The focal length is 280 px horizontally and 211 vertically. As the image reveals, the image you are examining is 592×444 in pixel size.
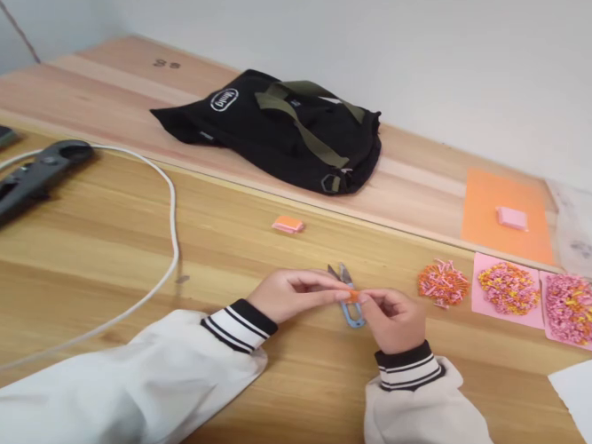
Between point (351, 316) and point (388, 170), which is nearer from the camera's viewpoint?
point (351, 316)

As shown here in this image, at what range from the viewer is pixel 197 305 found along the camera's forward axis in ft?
1.155

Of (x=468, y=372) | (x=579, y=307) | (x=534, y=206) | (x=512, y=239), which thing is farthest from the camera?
(x=534, y=206)

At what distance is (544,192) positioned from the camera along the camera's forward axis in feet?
1.772

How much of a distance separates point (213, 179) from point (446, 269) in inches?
15.39

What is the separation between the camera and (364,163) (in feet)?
1.705

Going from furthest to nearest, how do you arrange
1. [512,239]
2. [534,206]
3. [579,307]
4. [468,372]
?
[534,206]
[512,239]
[579,307]
[468,372]

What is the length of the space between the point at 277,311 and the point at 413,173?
1.470ft

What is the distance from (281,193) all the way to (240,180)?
0.207 feet

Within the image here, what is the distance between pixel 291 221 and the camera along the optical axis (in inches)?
16.54

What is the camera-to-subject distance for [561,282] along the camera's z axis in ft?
1.146

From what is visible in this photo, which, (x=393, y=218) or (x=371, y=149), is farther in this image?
(x=371, y=149)

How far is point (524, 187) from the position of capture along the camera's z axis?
547 mm

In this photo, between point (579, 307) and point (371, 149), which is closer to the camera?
point (579, 307)

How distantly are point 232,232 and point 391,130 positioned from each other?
1.524ft

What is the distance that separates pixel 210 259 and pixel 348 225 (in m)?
0.195

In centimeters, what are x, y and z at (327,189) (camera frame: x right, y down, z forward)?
(5.2, -6.8, 47.0)

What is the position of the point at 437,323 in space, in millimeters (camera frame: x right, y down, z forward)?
(185, 183, 329)

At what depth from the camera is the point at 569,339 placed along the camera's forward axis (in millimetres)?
297

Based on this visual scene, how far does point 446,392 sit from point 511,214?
466mm

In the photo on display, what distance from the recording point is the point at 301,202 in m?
0.470

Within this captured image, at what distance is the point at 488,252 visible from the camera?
0.411 meters

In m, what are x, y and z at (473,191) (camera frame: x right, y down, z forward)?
(0.365, -0.094, 0.529)
